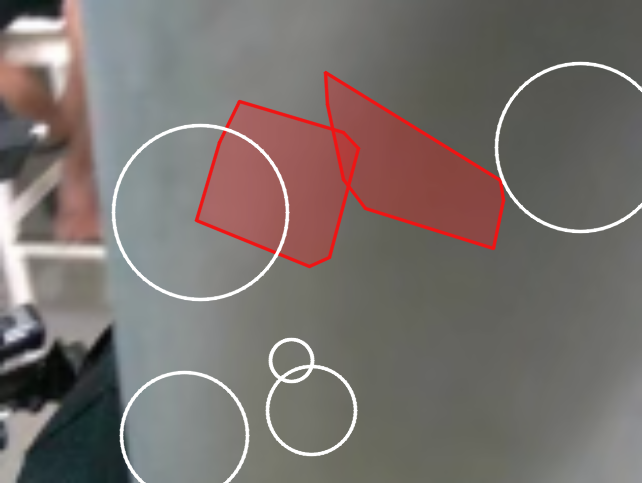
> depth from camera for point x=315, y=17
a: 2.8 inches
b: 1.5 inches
b
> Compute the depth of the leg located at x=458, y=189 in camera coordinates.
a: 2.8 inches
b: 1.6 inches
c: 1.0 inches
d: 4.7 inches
b
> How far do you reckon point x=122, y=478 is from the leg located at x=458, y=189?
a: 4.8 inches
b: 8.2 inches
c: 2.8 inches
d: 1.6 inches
d
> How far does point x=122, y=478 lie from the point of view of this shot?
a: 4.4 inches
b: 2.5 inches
b
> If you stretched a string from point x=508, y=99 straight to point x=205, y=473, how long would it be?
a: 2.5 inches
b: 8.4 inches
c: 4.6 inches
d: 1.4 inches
d
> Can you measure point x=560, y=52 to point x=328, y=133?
0.5 inches.
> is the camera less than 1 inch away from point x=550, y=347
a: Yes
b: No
b
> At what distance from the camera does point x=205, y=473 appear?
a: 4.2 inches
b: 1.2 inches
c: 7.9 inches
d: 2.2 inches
d
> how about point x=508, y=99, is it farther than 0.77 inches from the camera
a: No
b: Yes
b
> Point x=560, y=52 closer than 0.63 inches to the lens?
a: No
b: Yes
a
